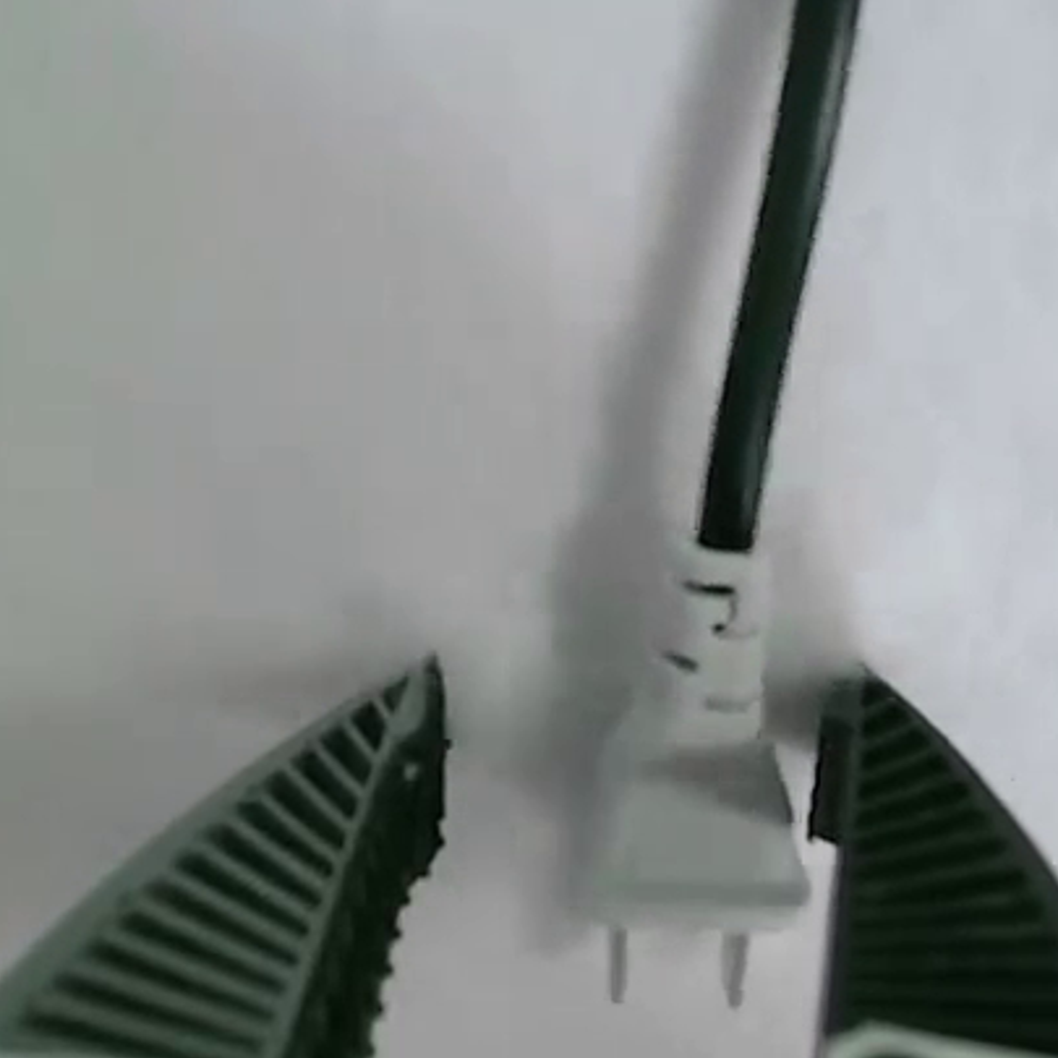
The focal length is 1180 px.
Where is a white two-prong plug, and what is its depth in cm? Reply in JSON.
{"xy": [698, 852], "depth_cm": 11.8}
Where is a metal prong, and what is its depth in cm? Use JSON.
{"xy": [617, 952], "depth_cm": 14.2}
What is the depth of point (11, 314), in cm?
12.1
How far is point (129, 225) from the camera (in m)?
0.118
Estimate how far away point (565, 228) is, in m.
0.117
